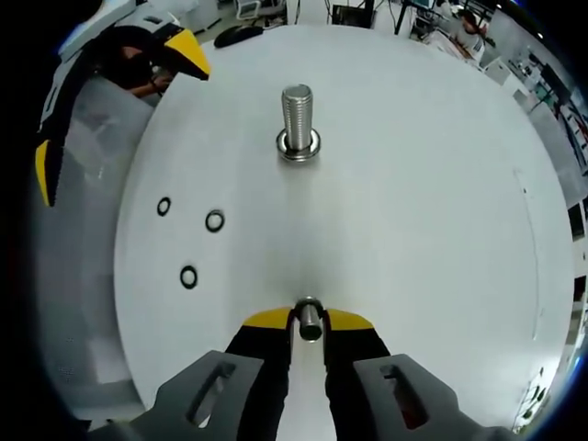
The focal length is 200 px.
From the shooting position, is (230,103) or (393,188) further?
(230,103)

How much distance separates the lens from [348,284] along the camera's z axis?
0.430ft

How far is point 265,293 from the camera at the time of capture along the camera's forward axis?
0.131 m

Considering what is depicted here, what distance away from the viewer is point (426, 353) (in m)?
0.110

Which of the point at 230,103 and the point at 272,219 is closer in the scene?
the point at 272,219

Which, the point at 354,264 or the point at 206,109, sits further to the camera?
the point at 206,109

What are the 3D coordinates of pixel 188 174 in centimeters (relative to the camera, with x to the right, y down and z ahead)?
(-10.8, -4.9, 16.1)

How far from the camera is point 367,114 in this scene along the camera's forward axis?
175mm

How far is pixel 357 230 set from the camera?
0.141m

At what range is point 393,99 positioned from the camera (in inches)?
7.25

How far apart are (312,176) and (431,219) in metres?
0.109

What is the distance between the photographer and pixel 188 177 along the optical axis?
0.525 ft

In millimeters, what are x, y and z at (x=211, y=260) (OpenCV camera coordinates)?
(-69, 28, 138)

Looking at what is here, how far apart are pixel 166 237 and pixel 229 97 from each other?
0.177 metres

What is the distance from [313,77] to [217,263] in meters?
0.239

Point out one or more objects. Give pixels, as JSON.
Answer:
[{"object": "small bolt", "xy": [308, 318]}]

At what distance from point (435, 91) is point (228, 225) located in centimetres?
34.6

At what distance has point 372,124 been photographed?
0.560 ft
